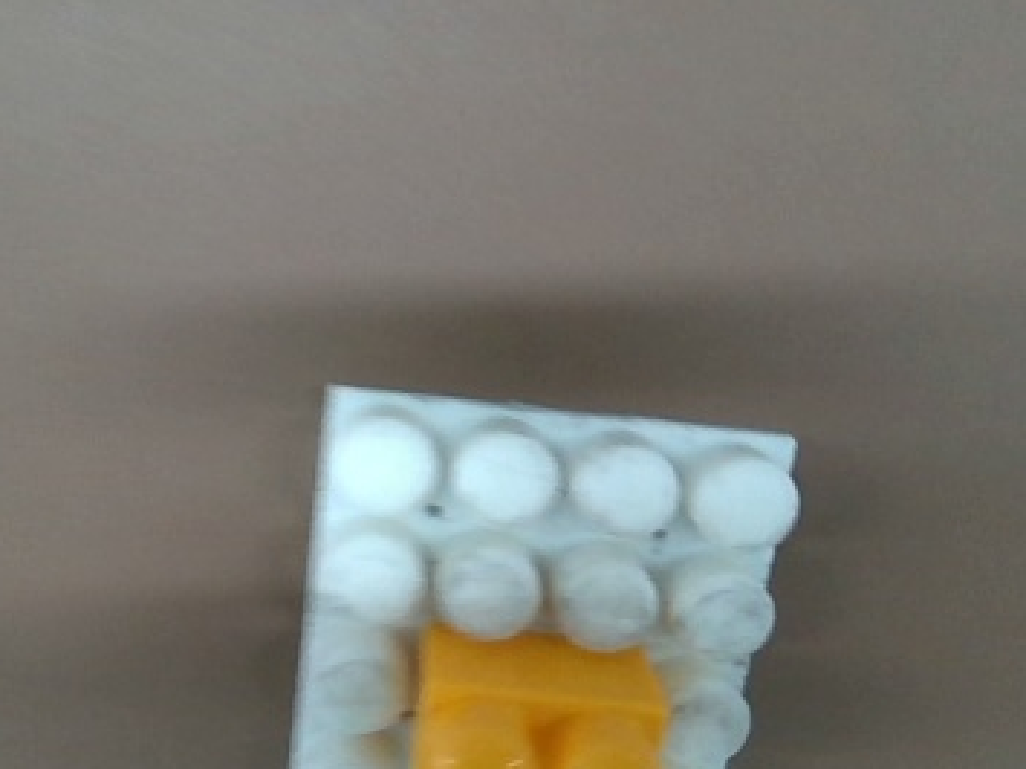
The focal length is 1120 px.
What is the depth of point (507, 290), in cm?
29.9
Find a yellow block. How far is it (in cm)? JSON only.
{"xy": [536, 727], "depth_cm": 28.6}
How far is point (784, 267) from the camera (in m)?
0.297
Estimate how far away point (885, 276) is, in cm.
29.7
